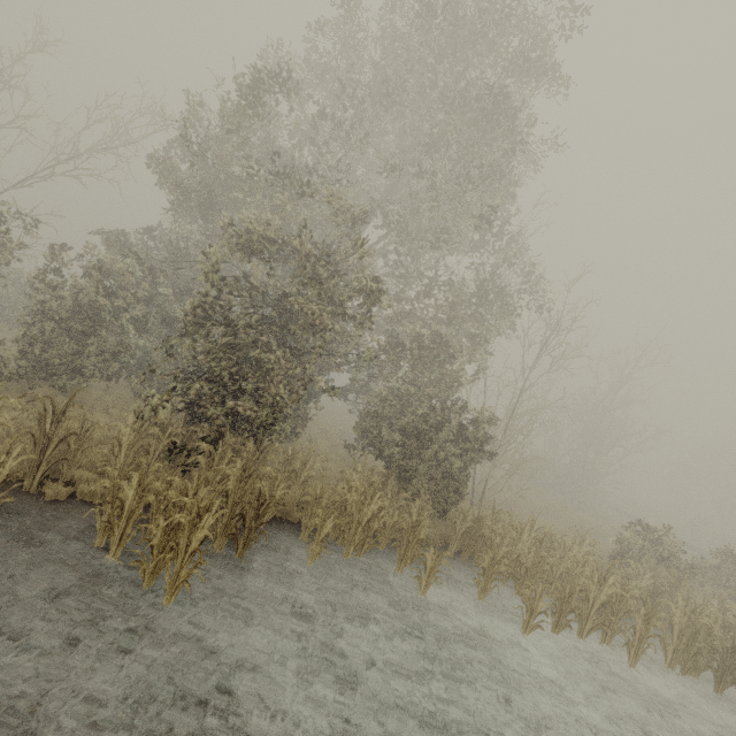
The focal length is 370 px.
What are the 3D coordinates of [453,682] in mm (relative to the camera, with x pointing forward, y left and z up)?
(5832, -1358, -4985)

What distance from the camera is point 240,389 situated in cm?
803

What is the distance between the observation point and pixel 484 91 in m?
14.6

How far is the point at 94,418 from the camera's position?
34.2 ft

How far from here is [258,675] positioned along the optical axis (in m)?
4.68

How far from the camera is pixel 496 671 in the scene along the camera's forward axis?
6.49m

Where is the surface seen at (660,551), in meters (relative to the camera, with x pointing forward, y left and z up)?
(12.95, -10.30, -6.45)

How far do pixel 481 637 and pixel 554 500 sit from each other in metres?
22.8

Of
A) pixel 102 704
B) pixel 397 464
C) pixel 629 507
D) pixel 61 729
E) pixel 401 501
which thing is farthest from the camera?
pixel 629 507

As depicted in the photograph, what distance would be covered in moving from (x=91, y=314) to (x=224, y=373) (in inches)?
232

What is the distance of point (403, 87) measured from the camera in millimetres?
11234

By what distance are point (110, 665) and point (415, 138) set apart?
16236 millimetres

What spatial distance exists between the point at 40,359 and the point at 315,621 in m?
10.3

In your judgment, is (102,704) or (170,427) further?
(170,427)

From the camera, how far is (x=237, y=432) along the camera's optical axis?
901 cm

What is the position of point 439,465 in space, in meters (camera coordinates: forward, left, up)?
(11.28, -2.20, -2.98)

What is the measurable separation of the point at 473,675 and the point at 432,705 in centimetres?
128

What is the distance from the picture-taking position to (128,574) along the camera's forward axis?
5535 mm

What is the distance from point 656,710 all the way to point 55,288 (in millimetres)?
17556

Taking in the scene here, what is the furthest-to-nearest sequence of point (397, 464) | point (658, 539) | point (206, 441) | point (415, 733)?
point (658, 539) → point (397, 464) → point (206, 441) → point (415, 733)

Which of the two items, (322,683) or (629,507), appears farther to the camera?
(629,507)

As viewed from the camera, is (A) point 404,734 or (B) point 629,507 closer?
(A) point 404,734

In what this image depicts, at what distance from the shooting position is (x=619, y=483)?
30547 millimetres
